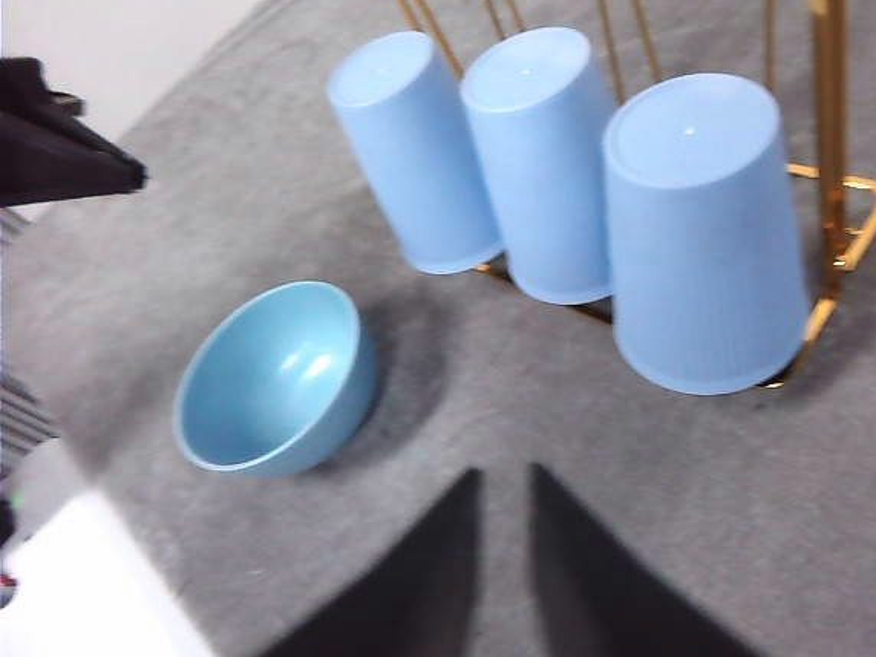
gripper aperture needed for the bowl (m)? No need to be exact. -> approx. 0.12 m
